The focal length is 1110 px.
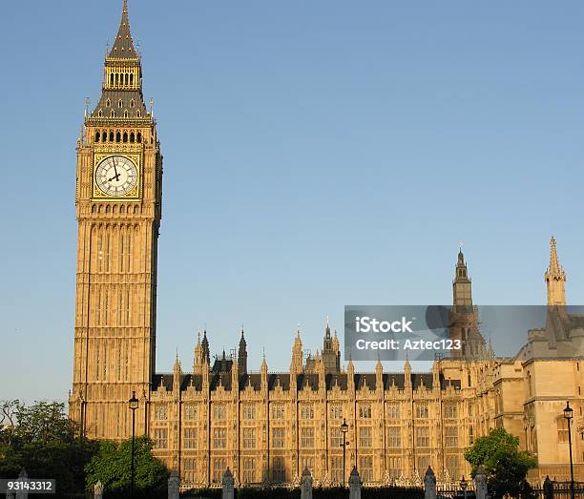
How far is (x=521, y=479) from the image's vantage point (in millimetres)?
74125

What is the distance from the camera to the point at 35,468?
2997 inches

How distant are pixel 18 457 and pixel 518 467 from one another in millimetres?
34012

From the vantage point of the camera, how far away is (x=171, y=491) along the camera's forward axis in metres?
57.0

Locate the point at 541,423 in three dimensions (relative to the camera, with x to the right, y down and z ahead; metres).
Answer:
(17.81, 12.39, 79.44)

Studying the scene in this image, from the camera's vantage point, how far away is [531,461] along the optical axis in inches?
3024

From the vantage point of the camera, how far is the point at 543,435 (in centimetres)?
7925

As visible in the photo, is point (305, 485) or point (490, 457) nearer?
point (305, 485)

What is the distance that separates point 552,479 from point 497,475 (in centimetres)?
501

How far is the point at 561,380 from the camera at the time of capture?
79750mm

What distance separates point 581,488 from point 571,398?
16.4 meters

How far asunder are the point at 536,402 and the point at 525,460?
5188 millimetres

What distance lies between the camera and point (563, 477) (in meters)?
77.3

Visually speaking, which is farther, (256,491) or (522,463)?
(522,463)

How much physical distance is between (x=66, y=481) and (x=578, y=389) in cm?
3692

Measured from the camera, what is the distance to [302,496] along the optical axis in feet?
187

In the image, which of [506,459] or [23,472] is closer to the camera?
[23,472]

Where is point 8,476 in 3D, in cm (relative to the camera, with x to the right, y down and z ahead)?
(-1859, 1487, 7288)

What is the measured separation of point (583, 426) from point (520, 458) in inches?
207

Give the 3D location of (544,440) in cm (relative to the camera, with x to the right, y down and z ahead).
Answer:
(1796, 1358, 7919)

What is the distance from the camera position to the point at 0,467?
73125 millimetres
